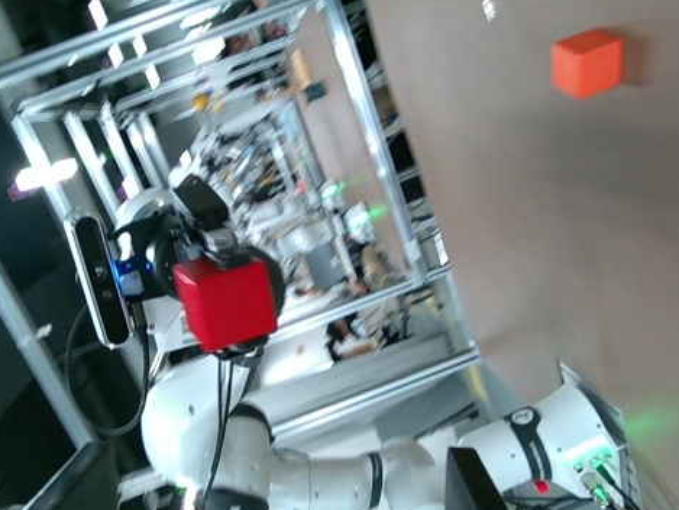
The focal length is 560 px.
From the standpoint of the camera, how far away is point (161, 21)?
1369 mm

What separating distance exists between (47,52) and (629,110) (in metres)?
1.273

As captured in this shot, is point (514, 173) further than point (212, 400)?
Yes

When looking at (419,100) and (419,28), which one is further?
(419,100)

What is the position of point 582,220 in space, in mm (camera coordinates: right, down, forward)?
(343, -48, 800)

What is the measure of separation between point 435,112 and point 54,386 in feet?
4.151

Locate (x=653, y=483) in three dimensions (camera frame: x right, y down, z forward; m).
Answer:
(0.495, 0.360, 0.893)

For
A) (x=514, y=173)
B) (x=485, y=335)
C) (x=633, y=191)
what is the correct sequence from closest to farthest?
(x=633, y=191)
(x=514, y=173)
(x=485, y=335)

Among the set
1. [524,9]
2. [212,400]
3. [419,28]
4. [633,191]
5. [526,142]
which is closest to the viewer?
[212,400]

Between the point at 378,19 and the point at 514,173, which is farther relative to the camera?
the point at 378,19

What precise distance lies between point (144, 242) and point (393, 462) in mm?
614

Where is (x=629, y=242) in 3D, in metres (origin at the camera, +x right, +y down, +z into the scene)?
(0.361, -0.015, 0.707)

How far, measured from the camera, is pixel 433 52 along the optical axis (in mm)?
1124

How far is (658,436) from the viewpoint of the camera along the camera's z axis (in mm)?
825

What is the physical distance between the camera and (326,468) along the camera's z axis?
0.856 meters

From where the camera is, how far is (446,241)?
5.319 ft

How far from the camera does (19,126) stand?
2.050m

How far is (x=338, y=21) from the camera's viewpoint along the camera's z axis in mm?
2046

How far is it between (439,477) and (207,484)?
39.4 centimetres

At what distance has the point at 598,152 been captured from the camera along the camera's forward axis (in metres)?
0.697

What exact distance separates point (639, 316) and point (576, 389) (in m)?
0.312

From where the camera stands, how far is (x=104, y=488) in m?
0.141

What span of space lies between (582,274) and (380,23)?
874 millimetres
